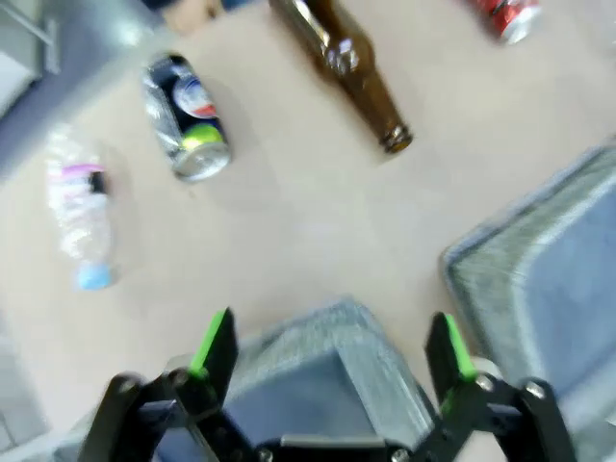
Estimate the camera's range to the tan table at (289,222).
a: 28.8 centimeters
b: 46.6 centimeters
-> a
Could you estimate how far the blue cap at (94,277) is from the camera?
a: 53.4 centimeters
b: 13.9 centimeters
c: 27.3 centimeters
-> c
Work out whether the surface at (44,175) or the dark Pepsi can at (189,119) is the more distant one.
a: the surface at (44,175)
b: the dark Pepsi can at (189,119)
-> a
I need to know which of the surface at (94,58) and the surface at (302,179) is farther from the camera.
a: the surface at (302,179)
b: the surface at (94,58)
-> b
